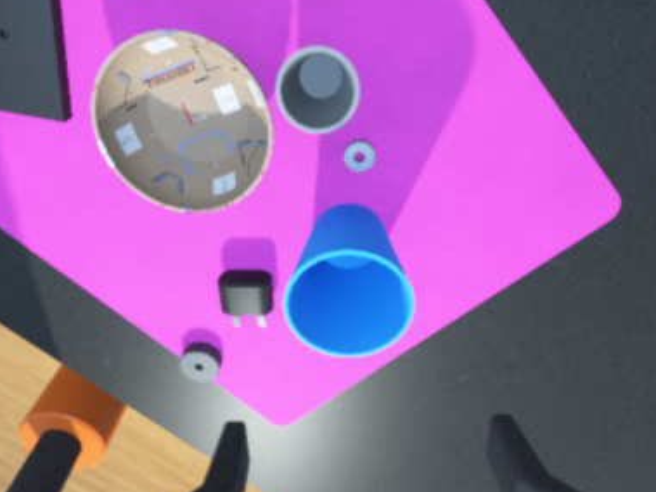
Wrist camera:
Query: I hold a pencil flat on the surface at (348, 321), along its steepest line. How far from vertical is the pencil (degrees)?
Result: 8 degrees.
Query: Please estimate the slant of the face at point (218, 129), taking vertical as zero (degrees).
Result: 90 degrees.
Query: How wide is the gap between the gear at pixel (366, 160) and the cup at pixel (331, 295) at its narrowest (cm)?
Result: 2.7 cm.
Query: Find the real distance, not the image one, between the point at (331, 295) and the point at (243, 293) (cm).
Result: 7.3 cm.
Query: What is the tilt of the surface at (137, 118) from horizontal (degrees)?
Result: 50 degrees.
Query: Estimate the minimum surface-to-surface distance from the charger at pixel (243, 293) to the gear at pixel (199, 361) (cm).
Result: 4.2 cm.
